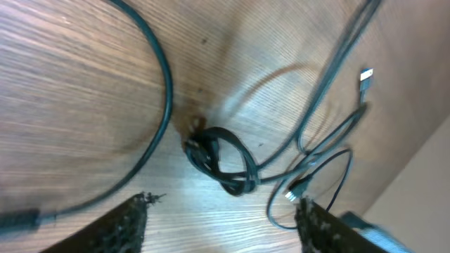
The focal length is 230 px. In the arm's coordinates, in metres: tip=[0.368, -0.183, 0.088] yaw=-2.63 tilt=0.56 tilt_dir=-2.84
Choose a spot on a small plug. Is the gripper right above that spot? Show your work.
Small plug: at (297, 188)
Going straight down, the gripper lands at: (152, 108)
Error right in the picture ~ 0.202 m
Error up in the picture ~ -0.200 m
Picture right, in the arm's axes = (cos(yaw), sin(yaw)) = (cos(-2.63), sin(-2.63)) = (-0.872, -0.490)
Picture up, in the arm's axes = (-sin(yaw), cos(yaw)) = (0.490, -0.872)
Move = error right * picture right + error up * picture up = 0.202 * (-0.872, -0.490) + (-0.200) * (0.490, -0.872) = (-0.274, 0.075) m
New position = tip + move = (0.368, -0.183) + (-0.274, 0.075) = (0.094, -0.108) m
Distance to move = sqrt((-0.274)**2 + 0.075**2) = 0.284 m
Lined up (within 0.02 m)? 0.284 >= 0.02, so no
